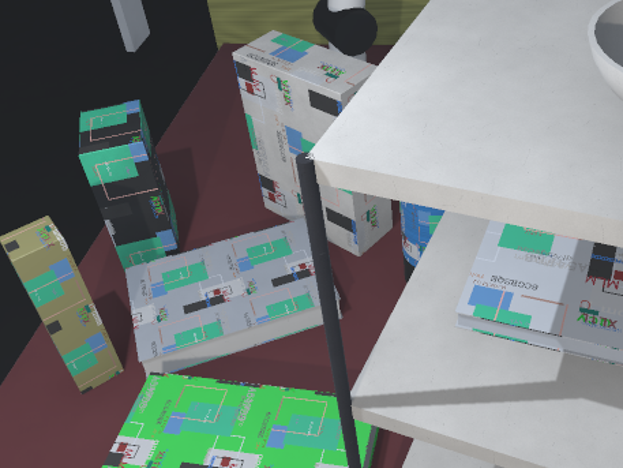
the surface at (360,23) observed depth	101.8 centimetres
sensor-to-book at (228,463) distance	64.3 centimetres
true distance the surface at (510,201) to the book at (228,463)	42.3 centimetres
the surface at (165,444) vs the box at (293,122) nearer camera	the surface at (165,444)
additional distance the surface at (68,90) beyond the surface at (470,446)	230.0 centimetres
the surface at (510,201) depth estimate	30.6 centimetres
